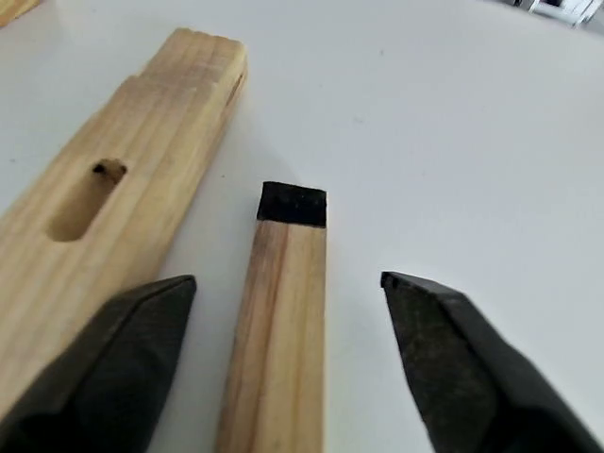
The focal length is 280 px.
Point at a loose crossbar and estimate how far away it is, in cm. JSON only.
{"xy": [289, 236], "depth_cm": 10.6}
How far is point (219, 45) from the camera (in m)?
0.151
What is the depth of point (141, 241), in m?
0.093
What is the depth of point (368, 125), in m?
0.166
